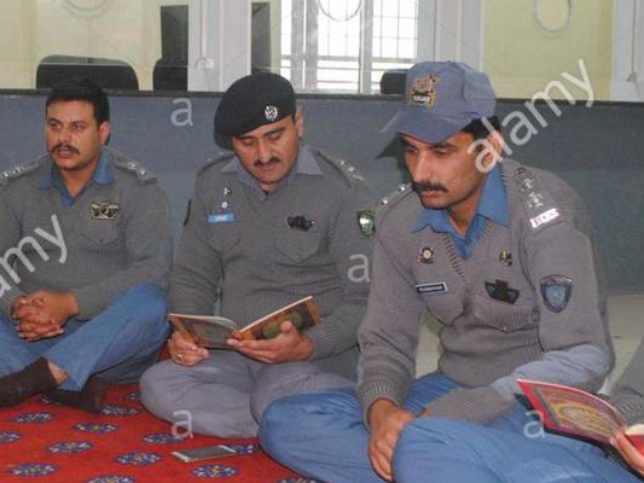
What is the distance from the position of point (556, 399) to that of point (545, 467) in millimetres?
220

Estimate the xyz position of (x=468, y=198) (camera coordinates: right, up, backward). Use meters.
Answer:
(0.30, 0.09, -2.71)

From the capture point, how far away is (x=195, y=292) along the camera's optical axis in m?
3.74

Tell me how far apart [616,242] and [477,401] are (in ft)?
13.3

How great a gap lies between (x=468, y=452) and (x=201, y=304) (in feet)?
5.64

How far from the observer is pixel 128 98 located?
5.14 metres

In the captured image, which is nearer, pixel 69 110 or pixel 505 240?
pixel 505 240

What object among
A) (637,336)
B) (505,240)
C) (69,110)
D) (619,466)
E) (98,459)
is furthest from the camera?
(637,336)

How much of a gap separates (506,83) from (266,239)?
9.60 feet

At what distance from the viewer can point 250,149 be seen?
11.3 ft

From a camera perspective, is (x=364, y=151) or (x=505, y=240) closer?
(x=505, y=240)

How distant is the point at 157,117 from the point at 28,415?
190cm

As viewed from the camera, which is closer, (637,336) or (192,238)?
(192,238)

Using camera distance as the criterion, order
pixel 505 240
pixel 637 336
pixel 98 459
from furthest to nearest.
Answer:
pixel 637 336 → pixel 98 459 → pixel 505 240

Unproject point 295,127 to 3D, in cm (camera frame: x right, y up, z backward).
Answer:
(-7, 31, -348)

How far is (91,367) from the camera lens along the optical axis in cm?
366

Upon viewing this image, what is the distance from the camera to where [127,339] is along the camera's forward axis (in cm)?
374

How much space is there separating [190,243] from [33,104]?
153cm

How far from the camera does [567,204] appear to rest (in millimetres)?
2668

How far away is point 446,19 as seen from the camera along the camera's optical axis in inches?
232

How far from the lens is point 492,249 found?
107 inches

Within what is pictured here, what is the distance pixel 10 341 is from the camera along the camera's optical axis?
3.82 meters

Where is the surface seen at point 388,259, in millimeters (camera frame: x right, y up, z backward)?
(142, -40, -2816)
